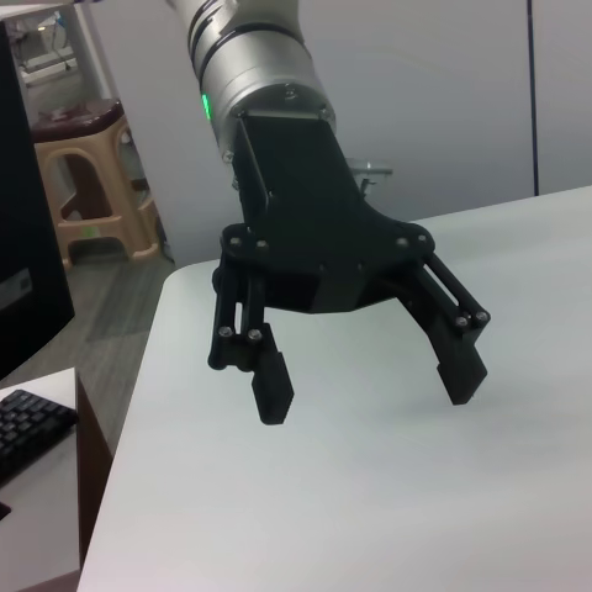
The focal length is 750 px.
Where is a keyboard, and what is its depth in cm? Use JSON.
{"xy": [6, 438], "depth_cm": 86.9}
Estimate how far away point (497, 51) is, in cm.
70.8
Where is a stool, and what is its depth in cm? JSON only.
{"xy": [88, 130], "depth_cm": 234.5}
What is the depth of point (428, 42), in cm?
70.1
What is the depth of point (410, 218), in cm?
80.9
